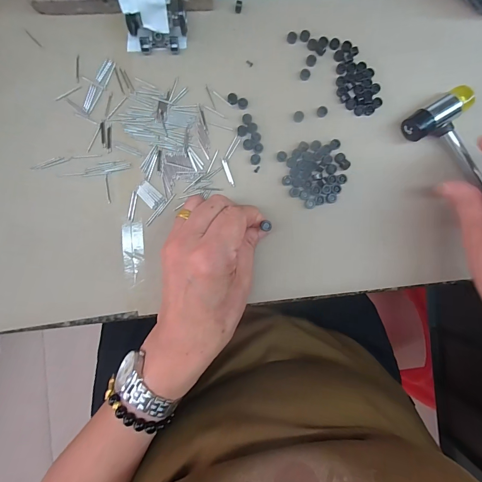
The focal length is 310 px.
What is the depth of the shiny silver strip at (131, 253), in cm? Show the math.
Opposite edges: (131, 222), (135, 284)
True span ≈ 5.2 cm
Apparent span = √((135 - 131)² + (284 - 222)²) = 62 px
Distance from the camera = focal length · true span / apparent span = 310 · 5.2 / 62 = 26.0 cm
